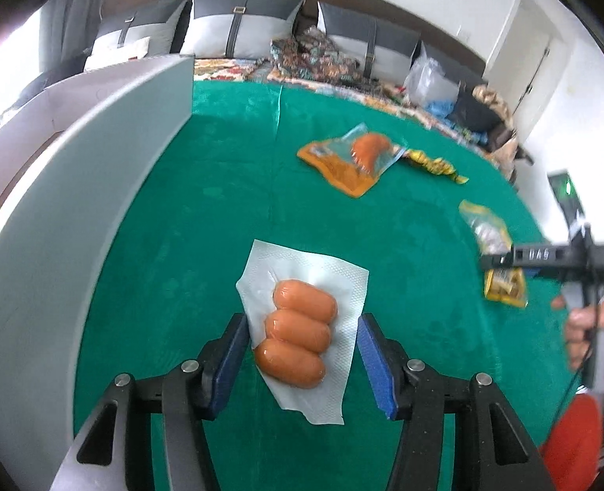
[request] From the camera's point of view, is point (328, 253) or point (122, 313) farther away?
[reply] Point (328, 253)
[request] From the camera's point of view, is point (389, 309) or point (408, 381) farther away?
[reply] Point (389, 309)
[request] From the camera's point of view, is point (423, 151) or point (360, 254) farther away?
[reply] Point (423, 151)
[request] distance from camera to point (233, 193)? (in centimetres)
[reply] Approx. 21.3 cm
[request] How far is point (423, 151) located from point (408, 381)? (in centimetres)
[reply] Approx. 45.1 cm
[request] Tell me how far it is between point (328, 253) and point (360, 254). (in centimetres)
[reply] Approx. 2.9 cm
